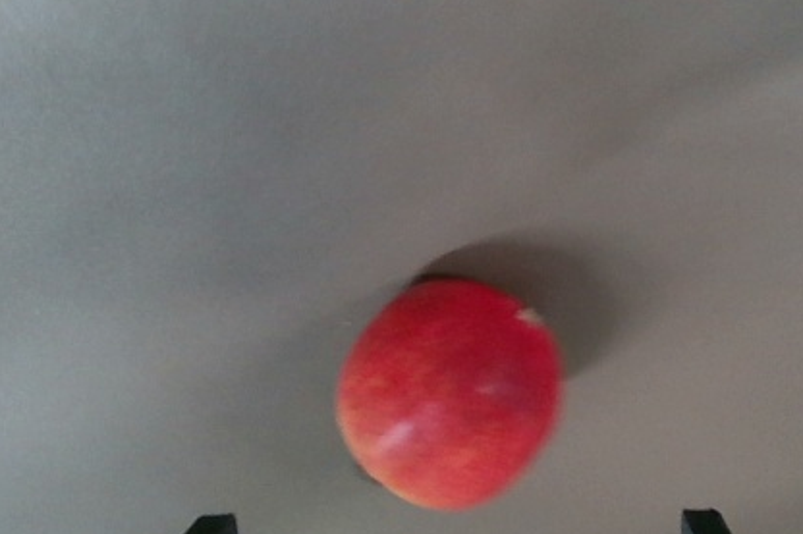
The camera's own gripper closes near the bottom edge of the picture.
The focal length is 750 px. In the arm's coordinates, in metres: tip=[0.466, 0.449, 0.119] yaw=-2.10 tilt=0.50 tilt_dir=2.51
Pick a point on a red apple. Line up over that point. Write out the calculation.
Red apple: at (452, 376)
Where the gripper would land: (495, 223)
Gap right in the picture ≈ -0.010 m
Gap up in the picture ≈ -0.024 m
Picture right, in the arm's axes = (cos(yaw), sin(yaw)) = (cos(-2.10), sin(-2.10)) = (-0.505, -0.863)
Picture up, in the arm's axes = (-sin(yaw), cos(yaw)) = (0.863, -0.505)
Move = gap right × picture right + gap up × picture up = -0.010 × (-0.505, -0.863) + (-0.024) × (0.863, -0.505) = (-0.016, 0.021) m
New position = tip + move = (0.466, 0.449) + (-0.016, 0.021) = (0.450, 0.470) m
Length of the move = √((-0.016)² + 0.021²) = 0.026 m
Lined up before the move (within 0.02 m)? 0.026 ≥ 0.02, so no
